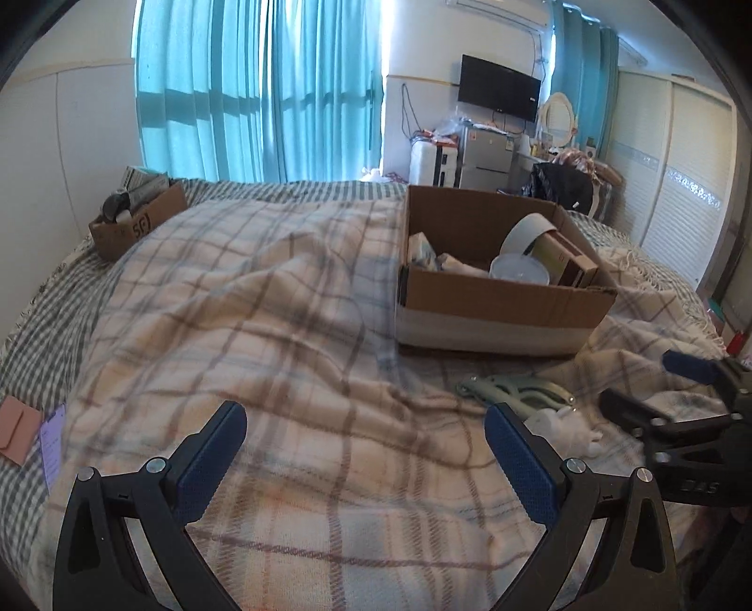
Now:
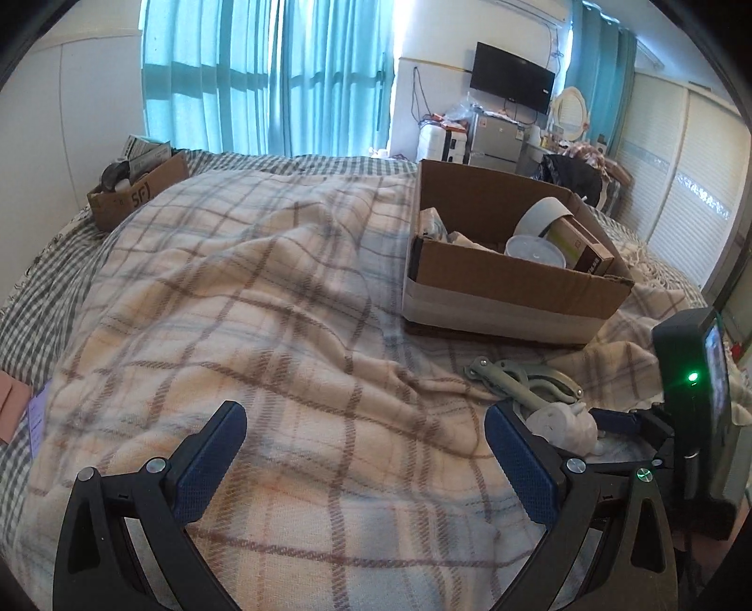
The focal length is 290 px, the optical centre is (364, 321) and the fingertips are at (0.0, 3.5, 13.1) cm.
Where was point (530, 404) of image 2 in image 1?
[522, 413]
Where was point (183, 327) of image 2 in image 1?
[191, 358]
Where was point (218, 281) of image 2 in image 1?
[221, 313]
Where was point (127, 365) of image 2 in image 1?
[142, 394]
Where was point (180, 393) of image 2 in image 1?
[192, 418]
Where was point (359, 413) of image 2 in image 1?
[355, 431]
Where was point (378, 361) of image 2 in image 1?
[372, 383]
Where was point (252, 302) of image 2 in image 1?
[253, 333]
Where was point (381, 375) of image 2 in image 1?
[376, 395]
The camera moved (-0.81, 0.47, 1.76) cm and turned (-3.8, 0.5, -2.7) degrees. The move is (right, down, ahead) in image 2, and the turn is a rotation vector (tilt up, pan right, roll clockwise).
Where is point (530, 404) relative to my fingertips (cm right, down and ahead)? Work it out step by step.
In image 1: (522, 413)
Lens distortion: too large to triangulate
Depth ~ 21.1 cm
Right of the camera ~ 14.1 cm
Down from the camera ~ 7.0 cm
Offset = (right, down, depth) - fingertips = (14.1, 7.0, 21.1) - (0.0, 3.5, 13.1) = (14.1, 3.5, 8.0) cm
Would the fingertips close on that exact spot? no
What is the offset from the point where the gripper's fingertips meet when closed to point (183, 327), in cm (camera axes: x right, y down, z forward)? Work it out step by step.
In image 1: (191, 358)
Lens distortion: too large to triangulate
Depth ~ 16.8 cm
Right of the camera ~ -12.3 cm
Down from the camera ~ 0.4 cm
Offset = (right, down, depth) - fingertips = (-12.3, 0.4, 16.8) - (0.0, 3.5, 13.1) = (-12.3, -3.1, 3.7) cm
Would the fingertips close on that exact spot? no
